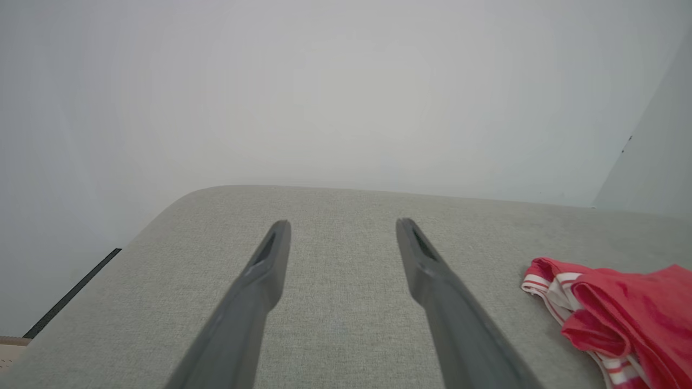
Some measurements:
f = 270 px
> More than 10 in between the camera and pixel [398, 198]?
Yes.
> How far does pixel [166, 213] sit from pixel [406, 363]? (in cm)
41.8
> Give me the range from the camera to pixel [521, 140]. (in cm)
64.7
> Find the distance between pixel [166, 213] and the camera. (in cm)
43.0
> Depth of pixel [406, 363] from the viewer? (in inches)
8.5
